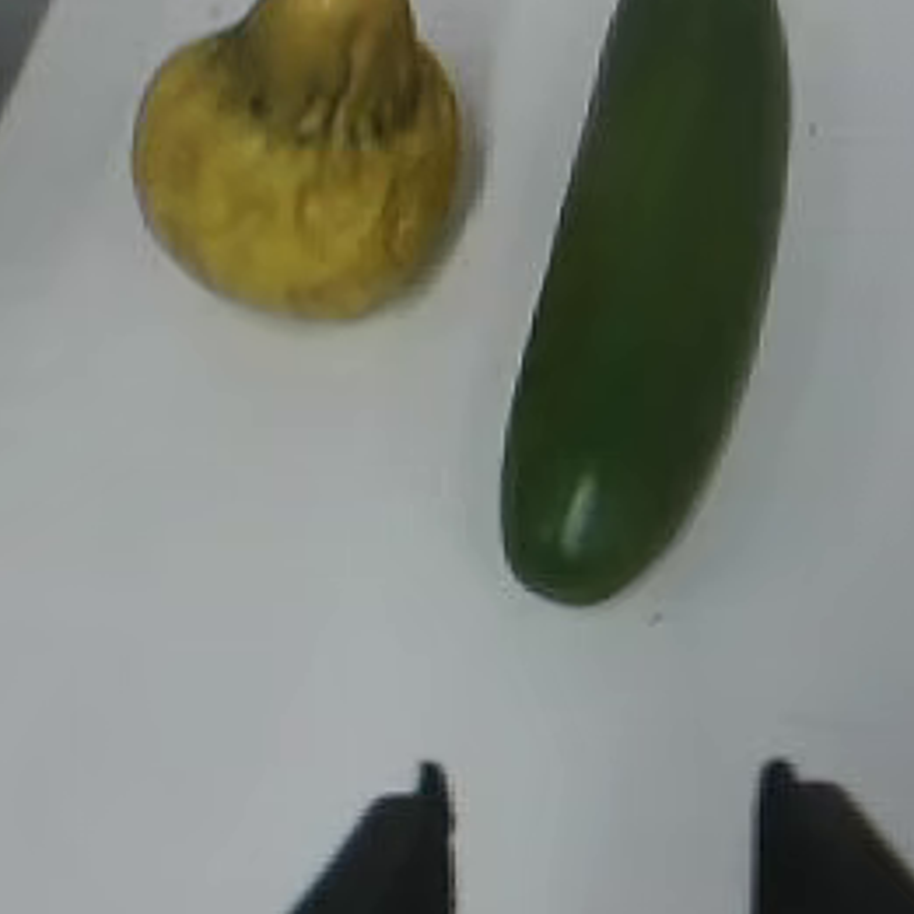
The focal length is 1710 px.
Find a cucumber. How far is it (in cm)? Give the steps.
Position in the image: (660, 267)
Edge pixels: (556, 244), (766, 299)
Apparent size = sqrt((766 - 556)**2 + (299 - 244)**2) = 217 px
Real size ~ 4.7 cm
Distance = focal length * real size / apparent size = 1710 * 4.7 / 217 = 37.0 cm
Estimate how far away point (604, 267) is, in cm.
36.5
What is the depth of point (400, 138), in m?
0.361
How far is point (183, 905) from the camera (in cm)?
34.3
